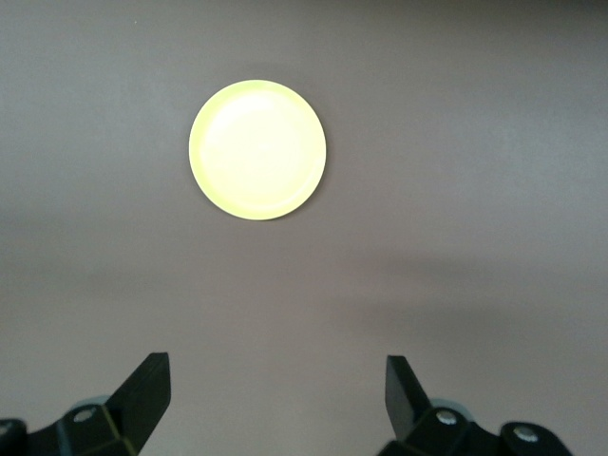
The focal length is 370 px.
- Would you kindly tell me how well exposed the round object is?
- Overexposed, with a washed-out centre
- Determine whether point [350, 440] is located at a distance greater than 10 in from the camera.
- yep
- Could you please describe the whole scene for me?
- A pale yellow, round object that looks like a plate lies on a plain grey surface. Two black gripper fingers with visible screws reach in from the bottom corners. Nothing else is on the surface.
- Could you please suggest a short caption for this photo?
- Pale yellow disc between gripper fingers
- Is the yellow plate located at [257, 151] less than 10 in from the camera?
- nope
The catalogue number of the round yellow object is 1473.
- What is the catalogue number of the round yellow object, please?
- 1473
- How much distance separates the camera from point [381, 270] in inches?
- roughly 21.1 in
